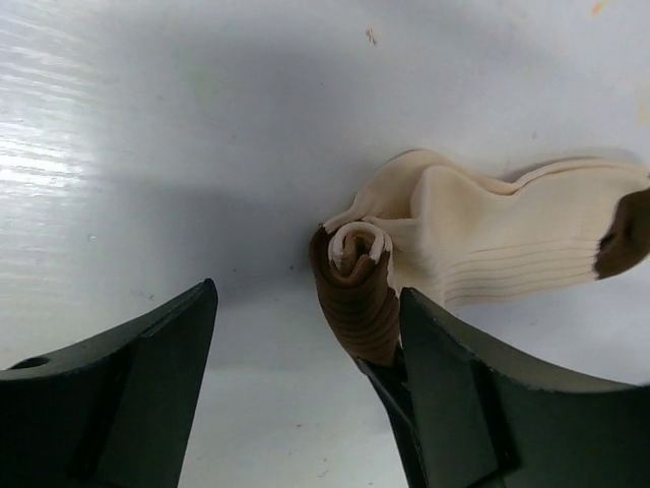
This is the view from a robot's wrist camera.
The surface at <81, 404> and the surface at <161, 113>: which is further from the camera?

The surface at <161, 113>

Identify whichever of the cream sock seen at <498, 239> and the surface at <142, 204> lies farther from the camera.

The cream sock seen at <498, 239>

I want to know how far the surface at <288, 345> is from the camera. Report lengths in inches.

7.8 inches

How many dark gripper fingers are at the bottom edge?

There are two dark gripper fingers at the bottom edge.

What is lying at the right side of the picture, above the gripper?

It is a cream and brown piece of ribbed fabric that looks like a sock.

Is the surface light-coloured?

Yes, the surface is whitish grey.

